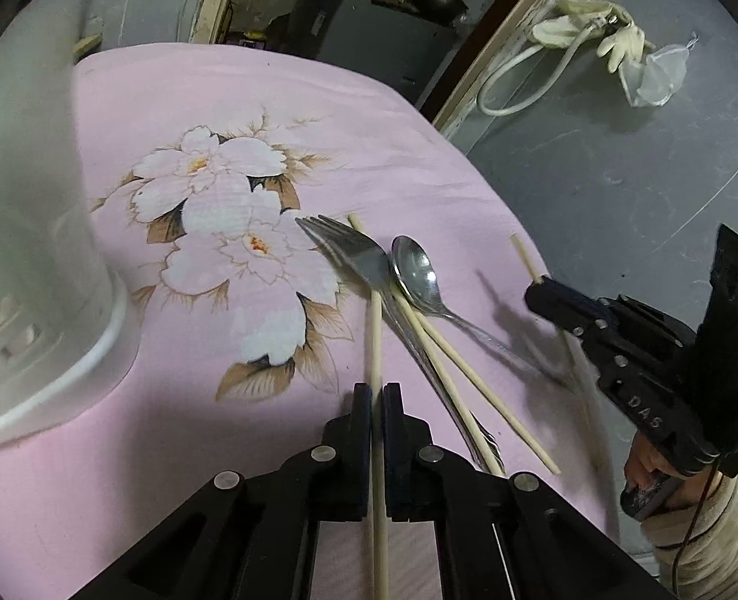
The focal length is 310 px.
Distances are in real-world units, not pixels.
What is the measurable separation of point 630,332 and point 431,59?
1231 millimetres

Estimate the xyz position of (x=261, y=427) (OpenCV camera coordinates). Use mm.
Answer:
(-40, 46, 102)

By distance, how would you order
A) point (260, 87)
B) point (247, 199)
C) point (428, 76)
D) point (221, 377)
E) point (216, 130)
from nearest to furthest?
point (221, 377) < point (247, 199) < point (216, 130) < point (260, 87) < point (428, 76)

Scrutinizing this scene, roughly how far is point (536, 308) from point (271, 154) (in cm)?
19.6

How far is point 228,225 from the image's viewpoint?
0.142 meters

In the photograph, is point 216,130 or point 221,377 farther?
point 216,130

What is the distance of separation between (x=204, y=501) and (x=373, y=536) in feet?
0.232

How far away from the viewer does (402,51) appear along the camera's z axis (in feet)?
2.808

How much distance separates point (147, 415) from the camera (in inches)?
3.35

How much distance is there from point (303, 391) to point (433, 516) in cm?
7.1

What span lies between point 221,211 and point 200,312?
5.9 cm

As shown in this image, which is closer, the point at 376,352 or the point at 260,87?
the point at 376,352

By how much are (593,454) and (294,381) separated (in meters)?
0.216

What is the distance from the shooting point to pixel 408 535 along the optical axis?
9.8 cm

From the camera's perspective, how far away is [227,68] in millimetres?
231

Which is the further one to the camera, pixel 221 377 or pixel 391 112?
pixel 391 112

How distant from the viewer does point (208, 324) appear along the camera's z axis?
11.4 cm

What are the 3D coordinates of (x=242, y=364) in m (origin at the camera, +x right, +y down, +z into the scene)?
(-0.049, 0.024, 0.111)

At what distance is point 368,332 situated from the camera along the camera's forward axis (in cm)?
14.6

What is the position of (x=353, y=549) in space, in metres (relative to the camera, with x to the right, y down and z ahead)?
(-0.006, 0.092, 0.088)

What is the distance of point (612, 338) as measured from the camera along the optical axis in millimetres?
124

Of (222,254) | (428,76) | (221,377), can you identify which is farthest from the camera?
(428,76)

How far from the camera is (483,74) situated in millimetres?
646
